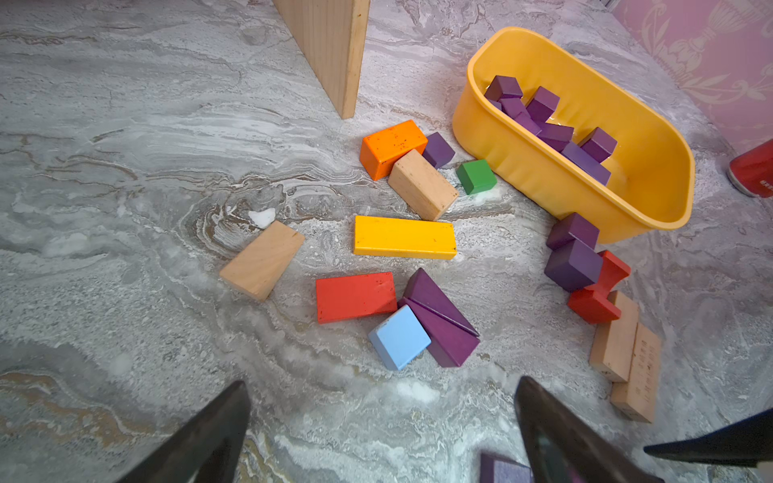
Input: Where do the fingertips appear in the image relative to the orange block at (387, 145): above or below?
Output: The fingertips appear below the orange block at (387, 145) in the image.
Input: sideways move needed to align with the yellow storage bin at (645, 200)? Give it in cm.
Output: 29.0cm to the right.
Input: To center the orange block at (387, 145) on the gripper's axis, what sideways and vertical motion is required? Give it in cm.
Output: You'd move 0.4cm to the right and 4.5cm up.
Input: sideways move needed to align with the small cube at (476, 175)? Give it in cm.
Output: 9.6cm to the right.
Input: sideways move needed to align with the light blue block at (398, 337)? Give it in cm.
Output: 1.0cm to the right.
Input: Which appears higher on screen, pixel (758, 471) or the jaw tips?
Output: The jaw tips are higher in the picture.
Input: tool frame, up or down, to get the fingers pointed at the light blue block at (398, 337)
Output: The gripper should go down.
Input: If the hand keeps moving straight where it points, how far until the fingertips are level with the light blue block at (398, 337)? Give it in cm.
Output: About 7.4cm along the axis.
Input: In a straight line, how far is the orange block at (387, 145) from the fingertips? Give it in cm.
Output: Looks like 20.4cm.
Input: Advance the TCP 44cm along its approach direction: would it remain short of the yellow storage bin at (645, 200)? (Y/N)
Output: N
